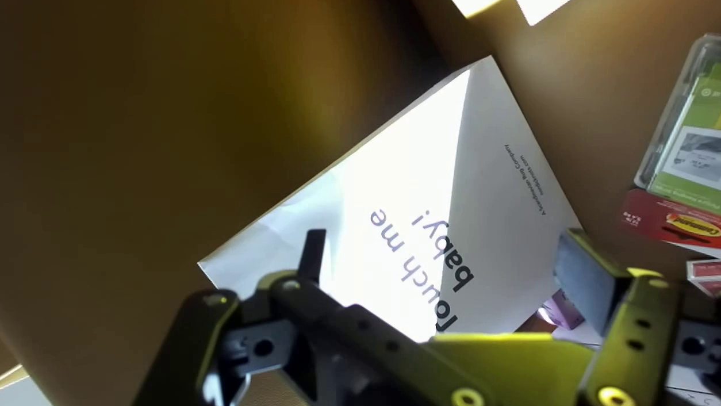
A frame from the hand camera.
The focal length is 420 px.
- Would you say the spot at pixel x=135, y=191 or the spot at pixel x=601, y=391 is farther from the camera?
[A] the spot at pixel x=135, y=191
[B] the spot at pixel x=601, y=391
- A
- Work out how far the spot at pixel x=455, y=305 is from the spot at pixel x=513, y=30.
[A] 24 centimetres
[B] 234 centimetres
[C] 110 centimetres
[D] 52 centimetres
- A
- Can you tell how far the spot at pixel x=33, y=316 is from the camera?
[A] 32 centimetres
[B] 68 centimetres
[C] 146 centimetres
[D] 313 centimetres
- A
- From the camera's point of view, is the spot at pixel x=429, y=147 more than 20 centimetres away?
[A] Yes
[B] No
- A
